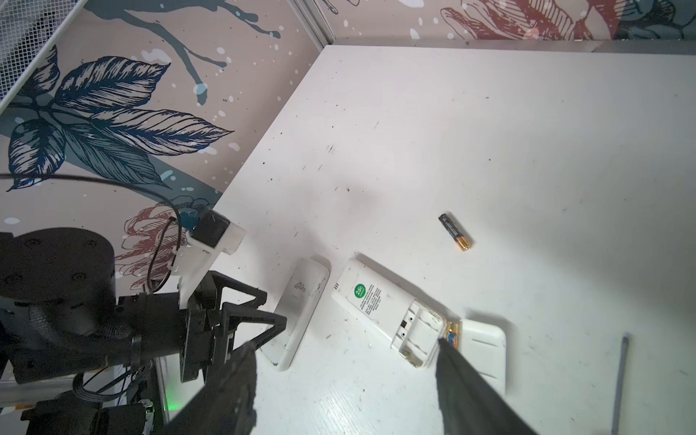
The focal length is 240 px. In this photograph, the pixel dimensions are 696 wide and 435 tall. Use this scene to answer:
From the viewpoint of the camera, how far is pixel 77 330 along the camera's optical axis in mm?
175

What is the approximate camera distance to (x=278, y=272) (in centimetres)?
38.6

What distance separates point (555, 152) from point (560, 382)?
195mm

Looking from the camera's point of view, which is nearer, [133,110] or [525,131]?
[525,131]

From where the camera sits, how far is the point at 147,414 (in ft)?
1.29

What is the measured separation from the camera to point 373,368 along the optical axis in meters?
0.26

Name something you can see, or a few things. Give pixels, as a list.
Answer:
- batteries (451,335)

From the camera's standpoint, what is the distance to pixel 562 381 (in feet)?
0.61

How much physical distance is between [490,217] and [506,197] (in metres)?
0.03

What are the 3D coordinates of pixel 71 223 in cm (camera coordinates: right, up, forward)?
(-55.1, -1.8, 48.7)

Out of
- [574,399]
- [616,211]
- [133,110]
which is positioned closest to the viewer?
[574,399]

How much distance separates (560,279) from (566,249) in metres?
0.03

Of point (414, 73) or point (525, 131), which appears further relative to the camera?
point (414, 73)

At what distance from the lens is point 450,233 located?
26.5 cm

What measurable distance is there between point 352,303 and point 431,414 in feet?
0.39

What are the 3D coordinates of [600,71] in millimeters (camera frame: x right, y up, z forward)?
(263, 138, 253)

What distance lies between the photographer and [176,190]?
0.58 m

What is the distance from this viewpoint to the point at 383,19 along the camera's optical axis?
475mm
